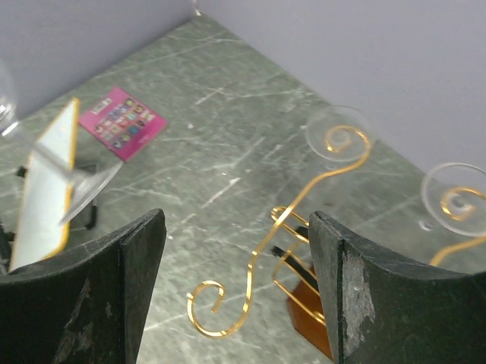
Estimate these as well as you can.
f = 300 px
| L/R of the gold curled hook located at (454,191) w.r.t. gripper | right |
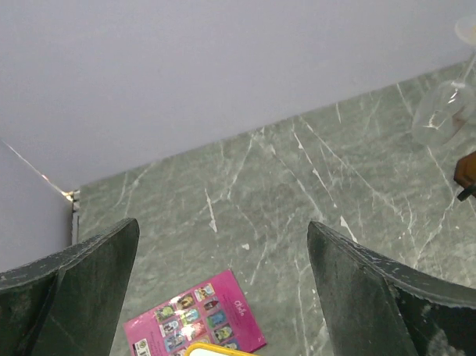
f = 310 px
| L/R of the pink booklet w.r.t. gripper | left |
